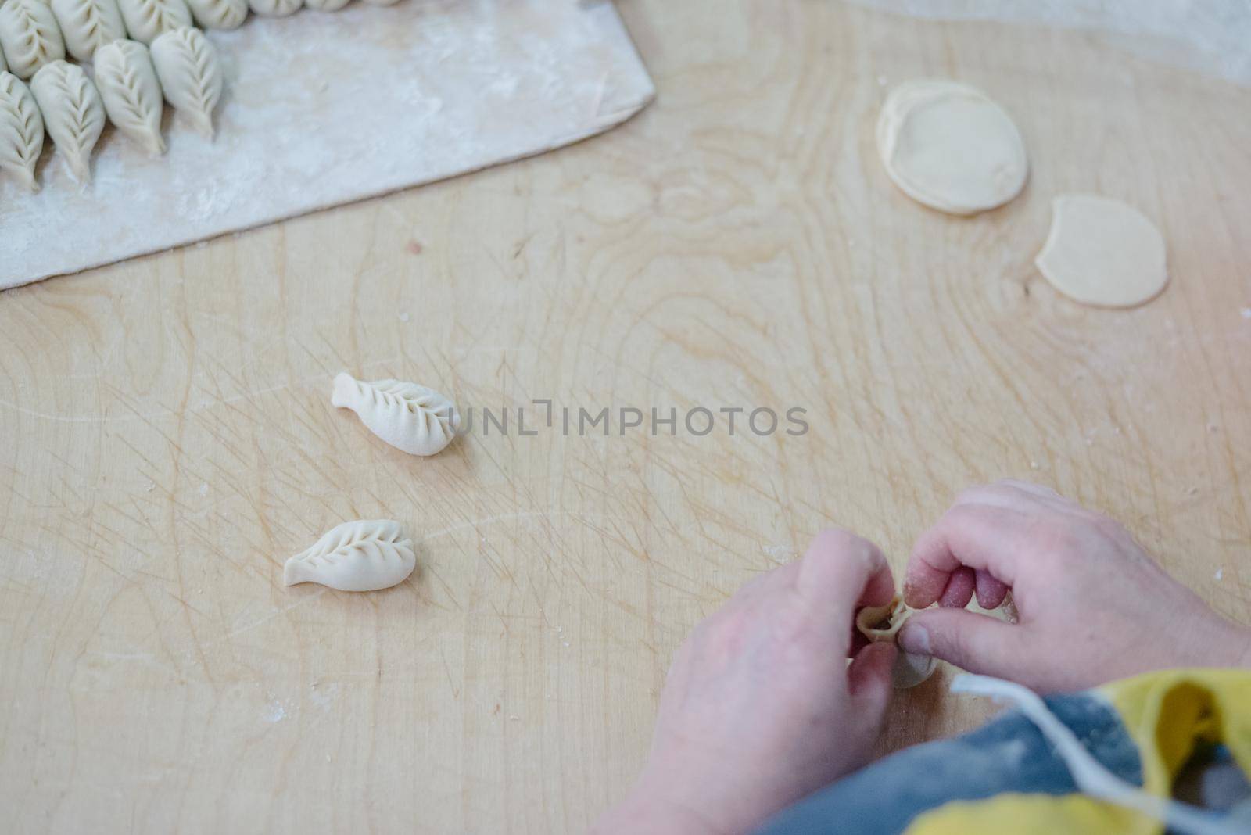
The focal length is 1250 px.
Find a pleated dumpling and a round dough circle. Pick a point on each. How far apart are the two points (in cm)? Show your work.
Pleated dumpling: at (356, 557), depth ≈ 63.6 cm
Round dough circle: at (951, 146), depth ≈ 80.4 cm
Gap across the image ≈ 42.3 cm
Depth gap = 80.4 − 63.6 = 16.8 cm
Total distance = √(gap across the image² + depth gap²) = √(42.3² + 16.8²) = 45.5 cm
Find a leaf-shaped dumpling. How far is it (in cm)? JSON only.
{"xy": [399, 413], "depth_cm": 67.1}
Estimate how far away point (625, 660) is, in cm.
65.0
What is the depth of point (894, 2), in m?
0.873
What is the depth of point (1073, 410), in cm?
73.2
